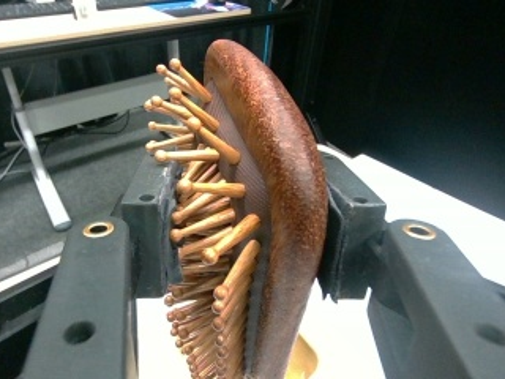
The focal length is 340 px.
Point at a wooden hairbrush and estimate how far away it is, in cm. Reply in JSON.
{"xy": [248, 232], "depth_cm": 8.7}
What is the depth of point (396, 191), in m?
0.526
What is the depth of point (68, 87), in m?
1.775
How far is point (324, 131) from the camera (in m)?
1.534
